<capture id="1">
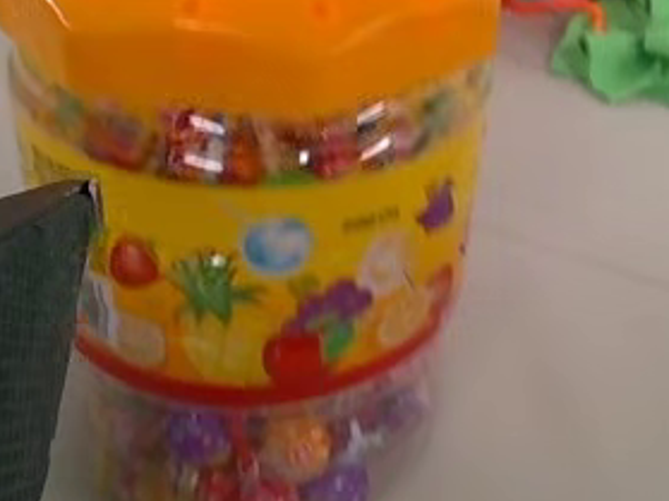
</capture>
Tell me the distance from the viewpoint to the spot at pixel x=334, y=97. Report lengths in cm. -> 21.8 centimetres
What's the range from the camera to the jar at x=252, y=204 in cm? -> 23.6 centimetres
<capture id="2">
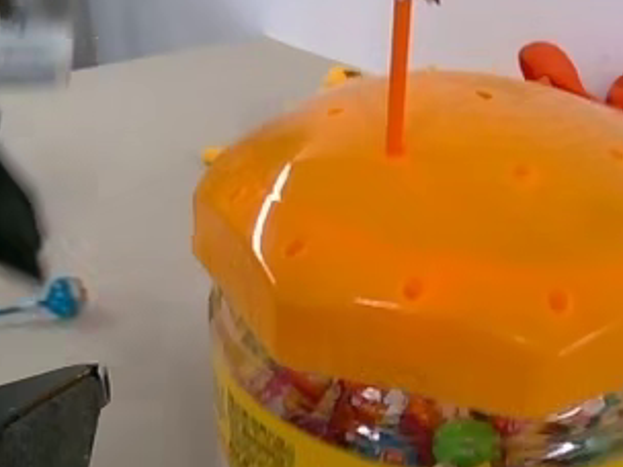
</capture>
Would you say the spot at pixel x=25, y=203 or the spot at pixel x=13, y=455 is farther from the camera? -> The spot at pixel x=25, y=203
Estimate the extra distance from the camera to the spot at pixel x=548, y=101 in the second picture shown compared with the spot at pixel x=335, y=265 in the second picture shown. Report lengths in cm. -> 6.0 centimetres
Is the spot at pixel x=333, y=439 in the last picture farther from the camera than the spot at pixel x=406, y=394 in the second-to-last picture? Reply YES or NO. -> NO
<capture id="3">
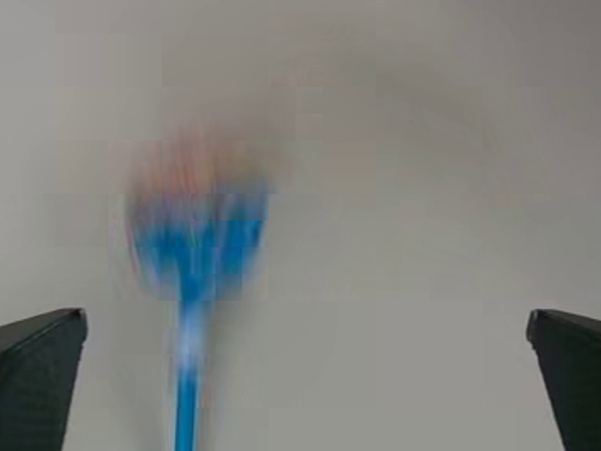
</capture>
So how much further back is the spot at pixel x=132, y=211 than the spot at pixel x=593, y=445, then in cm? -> 4.9 centimetres
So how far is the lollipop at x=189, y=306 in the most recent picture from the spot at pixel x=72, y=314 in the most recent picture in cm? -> 4.1 centimetres
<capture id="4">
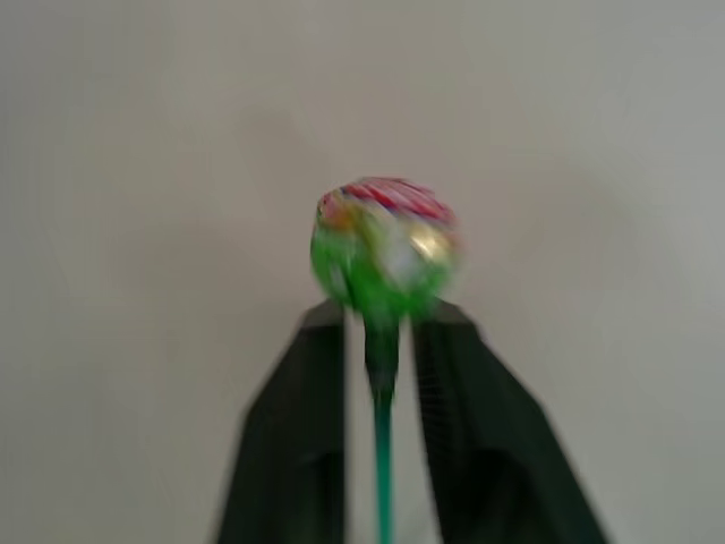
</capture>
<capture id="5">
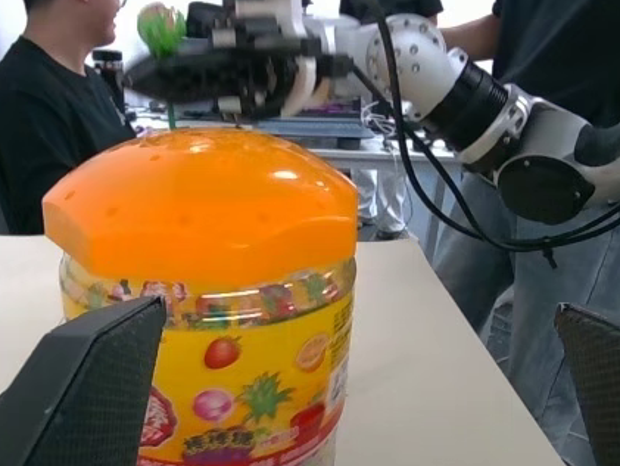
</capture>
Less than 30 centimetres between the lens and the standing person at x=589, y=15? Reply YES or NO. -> NO
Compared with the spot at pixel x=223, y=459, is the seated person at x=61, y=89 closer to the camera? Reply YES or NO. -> NO
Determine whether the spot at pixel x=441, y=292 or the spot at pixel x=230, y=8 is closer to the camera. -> The spot at pixel x=230, y=8
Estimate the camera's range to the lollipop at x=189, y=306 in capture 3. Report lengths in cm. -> 13.4 centimetres
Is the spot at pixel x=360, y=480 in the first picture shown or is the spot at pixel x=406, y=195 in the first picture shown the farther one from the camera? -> The spot at pixel x=360, y=480 in the first picture shown
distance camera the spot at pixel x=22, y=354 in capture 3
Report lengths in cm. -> 7.5 centimetres
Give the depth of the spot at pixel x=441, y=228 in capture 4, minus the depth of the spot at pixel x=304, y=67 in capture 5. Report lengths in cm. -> -31.3 centimetres
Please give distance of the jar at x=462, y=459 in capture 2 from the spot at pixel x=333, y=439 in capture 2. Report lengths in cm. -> 3.2 centimetres
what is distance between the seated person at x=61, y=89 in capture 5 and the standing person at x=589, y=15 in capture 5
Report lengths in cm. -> 86.5 centimetres
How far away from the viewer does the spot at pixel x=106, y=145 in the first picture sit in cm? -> 23.4 centimetres
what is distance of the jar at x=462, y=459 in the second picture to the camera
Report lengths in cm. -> 18.0 centimetres
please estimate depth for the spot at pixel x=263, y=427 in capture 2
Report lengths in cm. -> 20.2 centimetres
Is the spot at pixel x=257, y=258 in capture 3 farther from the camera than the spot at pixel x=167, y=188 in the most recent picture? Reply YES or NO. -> NO
